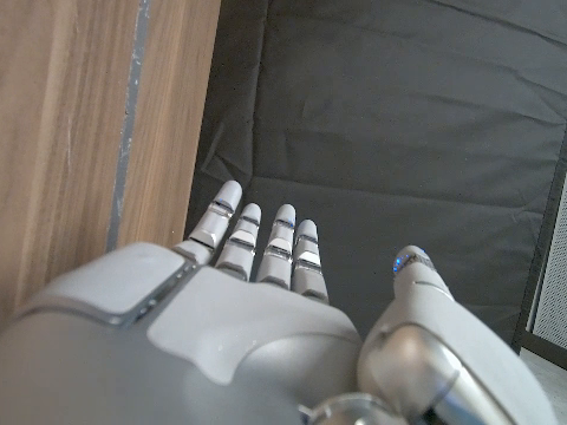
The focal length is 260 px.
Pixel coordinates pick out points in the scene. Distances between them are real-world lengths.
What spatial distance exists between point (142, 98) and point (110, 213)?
99 millimetres

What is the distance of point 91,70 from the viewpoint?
0.178 meters

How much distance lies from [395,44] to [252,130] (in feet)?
1.077

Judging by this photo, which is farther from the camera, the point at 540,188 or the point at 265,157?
the point at 540,188

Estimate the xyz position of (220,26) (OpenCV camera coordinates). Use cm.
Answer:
(-11.1, -30.5, 48.7)

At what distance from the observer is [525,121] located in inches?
22.29

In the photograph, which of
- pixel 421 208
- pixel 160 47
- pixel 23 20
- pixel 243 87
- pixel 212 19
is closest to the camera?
pixel 23 20

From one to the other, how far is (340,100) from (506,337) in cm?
66.1

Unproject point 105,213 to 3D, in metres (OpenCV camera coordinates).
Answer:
(-0.141, 0.001, 0.219)

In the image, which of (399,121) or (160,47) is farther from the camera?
(399,121)

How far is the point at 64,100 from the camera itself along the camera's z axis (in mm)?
160

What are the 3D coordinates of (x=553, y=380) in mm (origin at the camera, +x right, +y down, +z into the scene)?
(1029, 593, 915)

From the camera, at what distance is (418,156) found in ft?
1.777

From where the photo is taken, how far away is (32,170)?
14.5cm

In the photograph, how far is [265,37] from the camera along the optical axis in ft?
1.622

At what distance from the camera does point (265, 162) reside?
1.658ft

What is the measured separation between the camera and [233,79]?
49.2 cm

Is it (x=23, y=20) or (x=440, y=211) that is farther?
(x=440, y=211)

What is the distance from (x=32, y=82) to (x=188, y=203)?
1.191ft

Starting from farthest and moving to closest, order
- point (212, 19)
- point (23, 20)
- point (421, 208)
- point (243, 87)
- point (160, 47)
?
point (421, 208)
point (243, 87)
point (212, 19)
point (160, 47)
point (23, 20)

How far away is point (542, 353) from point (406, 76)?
4.470 ft

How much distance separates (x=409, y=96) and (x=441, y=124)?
91 mm

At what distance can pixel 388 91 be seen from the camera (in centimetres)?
52.4
